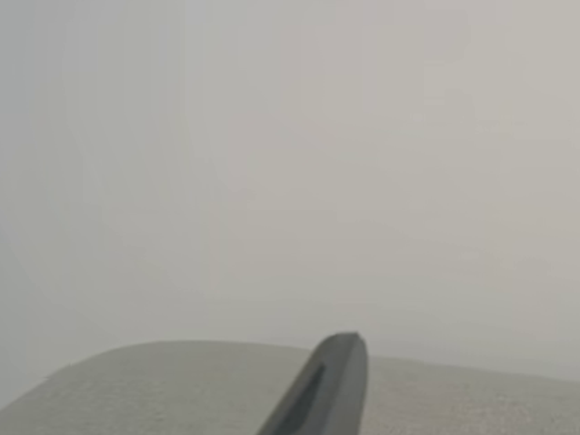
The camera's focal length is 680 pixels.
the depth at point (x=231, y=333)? Approximately 80.5 cm
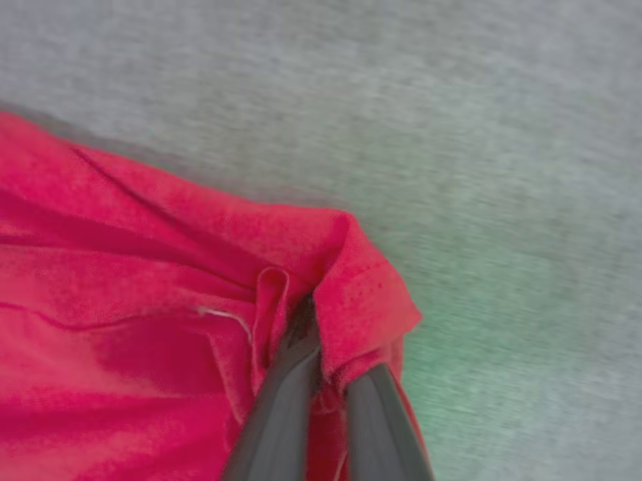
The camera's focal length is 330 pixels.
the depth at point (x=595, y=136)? Approximately 8.9 cm
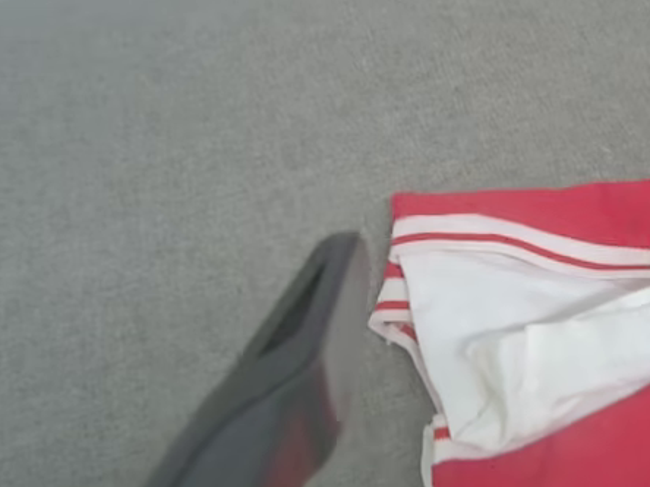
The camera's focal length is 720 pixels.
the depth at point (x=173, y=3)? Approximately 40.9 cm
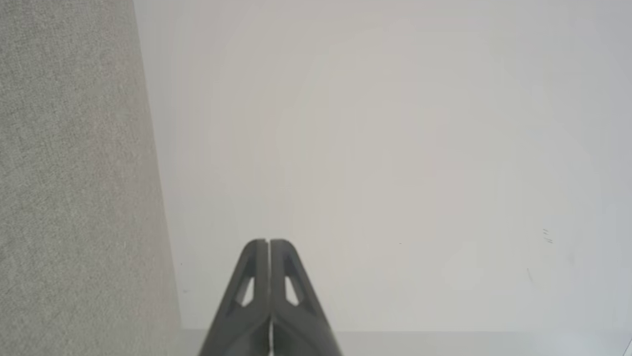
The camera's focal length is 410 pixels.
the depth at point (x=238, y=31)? Approximately 56.5 cm
